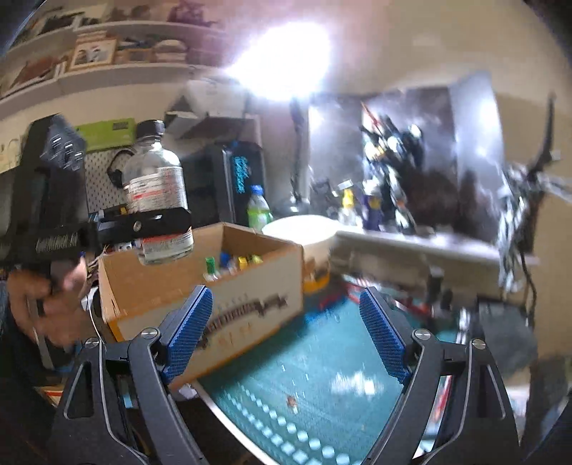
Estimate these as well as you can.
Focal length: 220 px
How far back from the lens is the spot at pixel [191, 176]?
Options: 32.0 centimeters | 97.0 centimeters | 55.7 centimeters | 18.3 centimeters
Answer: 97.0 centimeters
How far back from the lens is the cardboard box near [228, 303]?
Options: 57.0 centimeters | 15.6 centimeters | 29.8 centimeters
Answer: 29.8 centimeters
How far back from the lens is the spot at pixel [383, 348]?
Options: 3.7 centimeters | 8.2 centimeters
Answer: 8.2 centimeters
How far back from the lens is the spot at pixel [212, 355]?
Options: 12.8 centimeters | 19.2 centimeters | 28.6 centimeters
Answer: 28.6 centimeters
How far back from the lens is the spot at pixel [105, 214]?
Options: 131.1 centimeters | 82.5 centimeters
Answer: 82.5 centimeters
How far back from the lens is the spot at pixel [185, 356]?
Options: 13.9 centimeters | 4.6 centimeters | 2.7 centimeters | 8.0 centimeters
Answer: 8.0 centimeters
